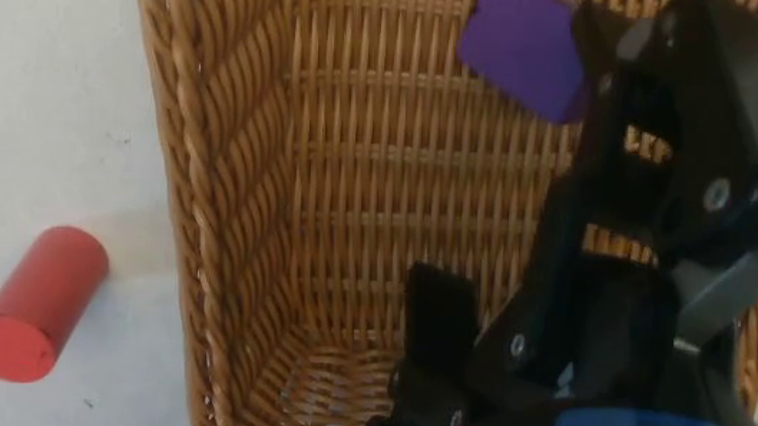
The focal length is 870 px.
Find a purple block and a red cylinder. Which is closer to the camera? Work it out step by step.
Purple block: at (520, 42), depth ≈ 25.4 cm
Red cylinder: at (37, 304), depth ≈ 30.2 cm
Depths: 25.4 < 30.2
Closer: purple block
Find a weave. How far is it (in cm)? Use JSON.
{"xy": [358, 184], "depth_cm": 30.7}
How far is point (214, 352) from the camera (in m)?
0.290
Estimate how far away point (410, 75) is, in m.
0.285
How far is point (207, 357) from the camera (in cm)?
29.1
